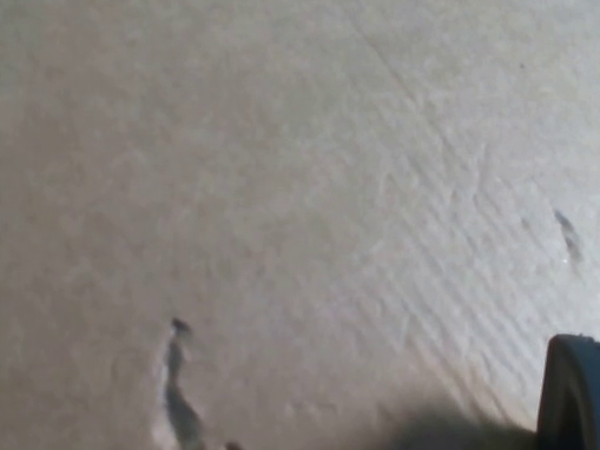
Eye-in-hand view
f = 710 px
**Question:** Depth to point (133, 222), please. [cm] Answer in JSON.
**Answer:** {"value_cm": 9.7}

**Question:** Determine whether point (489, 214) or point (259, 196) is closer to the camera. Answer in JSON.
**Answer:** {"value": "point (259, 196)"}

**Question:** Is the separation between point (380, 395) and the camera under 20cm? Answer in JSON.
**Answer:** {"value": true}

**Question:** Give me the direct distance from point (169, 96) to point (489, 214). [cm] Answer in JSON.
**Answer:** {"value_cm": 6.1}

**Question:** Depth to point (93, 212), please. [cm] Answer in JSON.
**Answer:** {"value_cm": 9.5}

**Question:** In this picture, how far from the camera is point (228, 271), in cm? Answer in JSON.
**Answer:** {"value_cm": 10.0}

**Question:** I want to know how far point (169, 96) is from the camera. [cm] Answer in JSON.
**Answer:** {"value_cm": 10.9}

